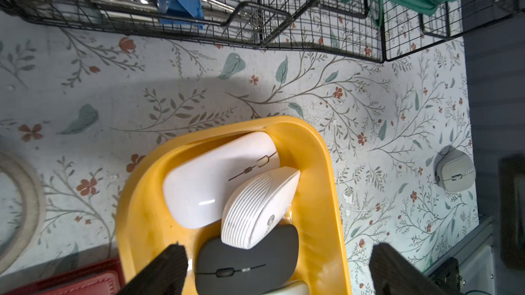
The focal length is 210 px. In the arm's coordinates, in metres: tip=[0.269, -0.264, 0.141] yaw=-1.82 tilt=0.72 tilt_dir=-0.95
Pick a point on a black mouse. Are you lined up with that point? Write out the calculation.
Black mouse: pixel (235, 273)
Spot straight below the gripper: (228, 212)
Gap right in the picture ≈ 0.017 m
Gap up in the picture ≈ -0.060 m
Picture right, in the arm's axes = (cos(yaw), sin(yaw)) = (cos(-1.82), sin(-1.82)) = (-0.247, -0.969)
Picture up, in the arm's axes = (-sin(yaw), cos(yaw)) = (0.969, -0.247)
Move = gap right × picture right + gap up × picture up = 0.017 × (-0.247, -0.969) + (-0.060) × (0.969, -0.247) = (-0.062, -0.002) m
Target = tip + move = (0.269, -0.264) + (-0.062, -0.002) = (0.207, -0.266) m
Length of the move = √((-0.062)² + (-0.002)²) = 0.062 m
Lined up (within 0.02 m)? 0.062 ≥ 0.02, so no
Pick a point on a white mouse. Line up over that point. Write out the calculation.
White mouse: pixel (201, 182)
Spot straight below the gripper: (228, 212)
Gap right in the picture ≈ -0.014 m
Gap up in the picture ≈ 0.018 m
Picture right, in the arm's axes = (cos(yaw), sin(yaw)) = (cos(-1.82), sin(-1.82)) = (-0.247, -0.969)
Picture up, in the arm's axes = (-sin(yaw), cos(yaw)) = (0.969, -0.247)
Move = gap right × picture right + gap up × picture up = -0.014 × (-0.247, -0.969) + 0.018 × (0.969, -0.247) = (0.021, 0.009) m
Target = tip + move = (0.269, -0.264) + (0.021, 0.009) = (0.290, -0.255) m
Length of the move = √(0.021² + 0.009²) = 0.023 m
Already lined up (within 0.02 m)? 0.023 ≥ 0.02, so no
